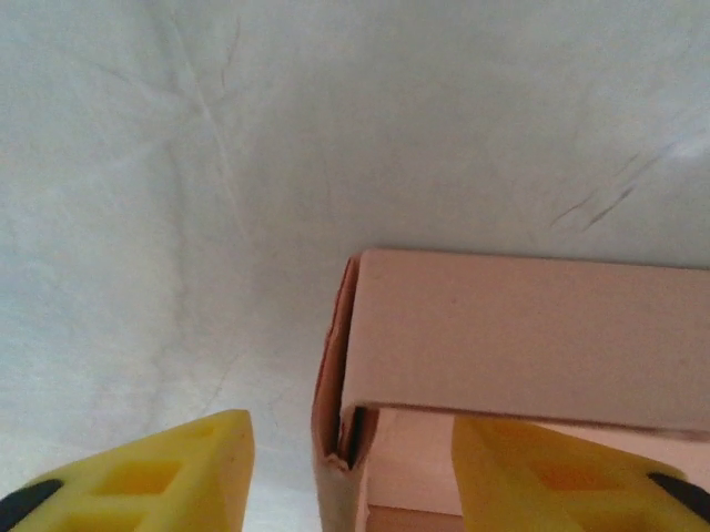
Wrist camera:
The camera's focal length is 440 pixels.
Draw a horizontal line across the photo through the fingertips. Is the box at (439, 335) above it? Yes.
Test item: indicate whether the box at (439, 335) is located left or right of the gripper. Hmm, right.
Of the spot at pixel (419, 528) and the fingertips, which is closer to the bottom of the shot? The spot at pixel (419, 528) is closer to the bottom edge than the fingertips.
